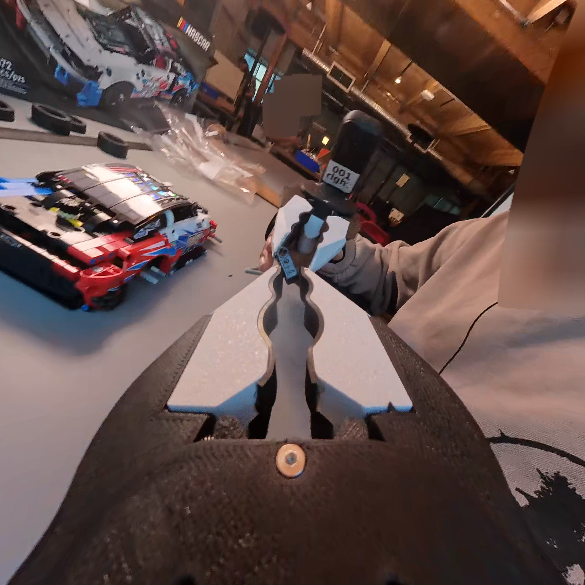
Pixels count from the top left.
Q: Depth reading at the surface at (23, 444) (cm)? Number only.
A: 12.1
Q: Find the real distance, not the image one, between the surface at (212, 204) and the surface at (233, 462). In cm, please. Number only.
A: 52.4
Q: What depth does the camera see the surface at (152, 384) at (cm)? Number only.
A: 6.9
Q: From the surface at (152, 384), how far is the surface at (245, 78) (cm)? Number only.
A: 532.3
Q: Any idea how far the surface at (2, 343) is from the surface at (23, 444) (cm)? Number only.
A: 6.6
